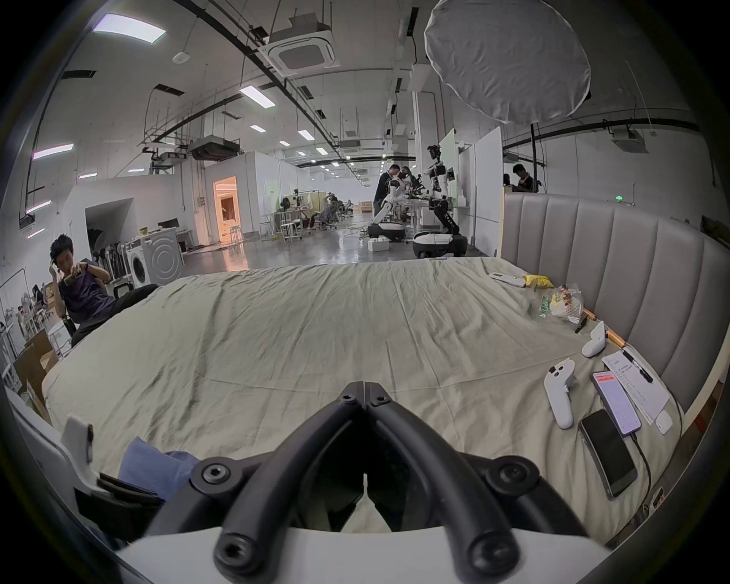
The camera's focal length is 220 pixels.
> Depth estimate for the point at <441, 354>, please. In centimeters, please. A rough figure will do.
That's 40 cm.
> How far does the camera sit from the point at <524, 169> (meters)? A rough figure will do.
It's roughly 2.82 m from the lens.
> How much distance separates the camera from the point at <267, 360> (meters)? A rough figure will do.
Approximately 0.39 m.
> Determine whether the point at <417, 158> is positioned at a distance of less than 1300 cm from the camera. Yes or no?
Yes.
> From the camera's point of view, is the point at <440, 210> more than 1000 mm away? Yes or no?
Yes.
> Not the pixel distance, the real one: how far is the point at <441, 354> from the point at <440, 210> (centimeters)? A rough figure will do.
Somewhere around 252 cm.
